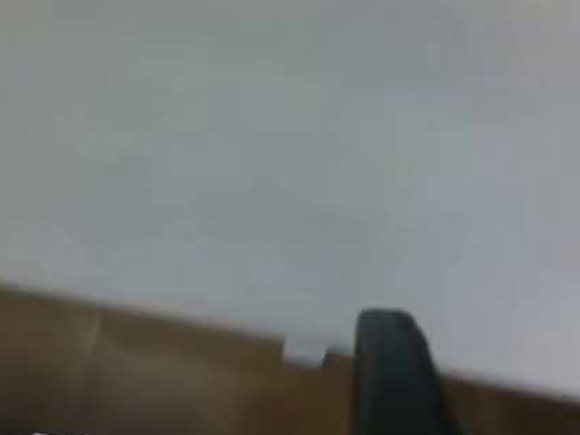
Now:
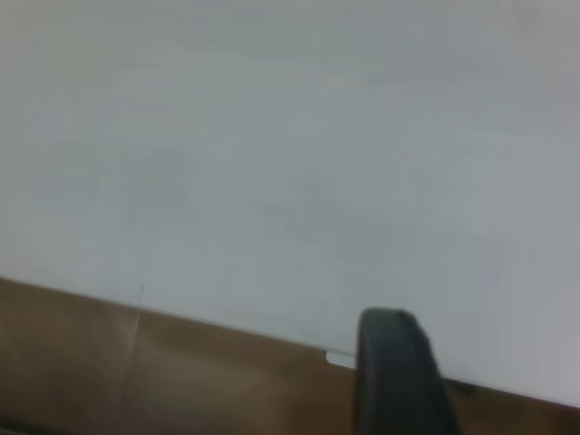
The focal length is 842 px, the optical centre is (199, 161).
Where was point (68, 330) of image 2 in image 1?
[28, 329]
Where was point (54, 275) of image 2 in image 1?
[17, 267]
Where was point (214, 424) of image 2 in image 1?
[174, 418]
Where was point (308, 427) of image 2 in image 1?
[266, 418]
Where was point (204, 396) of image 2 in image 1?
[164, 391]
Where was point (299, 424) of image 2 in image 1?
[257, 415]
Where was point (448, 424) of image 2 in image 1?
on the gripper
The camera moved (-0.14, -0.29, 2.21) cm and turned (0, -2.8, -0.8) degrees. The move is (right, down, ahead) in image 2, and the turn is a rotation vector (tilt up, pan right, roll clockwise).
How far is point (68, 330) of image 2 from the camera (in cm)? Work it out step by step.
In image 1: (28, 329)
Lens distortion: small
Without the rotation = (28, 329) rotated by (0, 2.8, 0.8) degrees = (68, 325)
Disparity in y = 325 - 330 = -5 px, too small to triangulate
Depth by eye ≈ 129.3 cm
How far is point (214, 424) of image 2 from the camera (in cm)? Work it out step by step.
In image 1: (174, 418)
Lens distortion: small
Without the rotation = (174, 418) rotated by (0, 2.8, 0.8) degrees = (212, 418)
Disparity in y = 418 - 424 = -6 px, too small to triangulate
Depth by eye ≈ 125.9 cm
